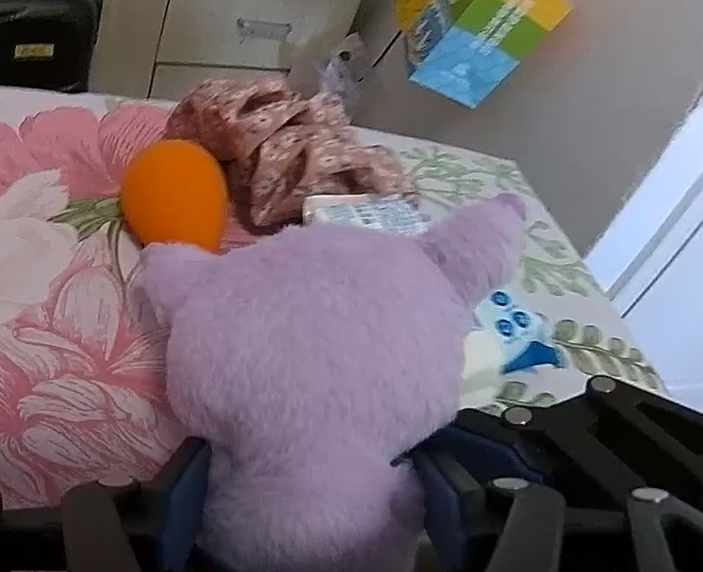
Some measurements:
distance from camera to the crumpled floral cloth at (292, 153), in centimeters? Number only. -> 23.6
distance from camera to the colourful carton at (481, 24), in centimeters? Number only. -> 67.6
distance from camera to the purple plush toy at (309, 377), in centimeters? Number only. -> 13.4
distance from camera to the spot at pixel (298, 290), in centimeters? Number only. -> 14.2
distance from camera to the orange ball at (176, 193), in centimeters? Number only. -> 22.1
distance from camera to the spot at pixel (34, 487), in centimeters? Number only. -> 15.8
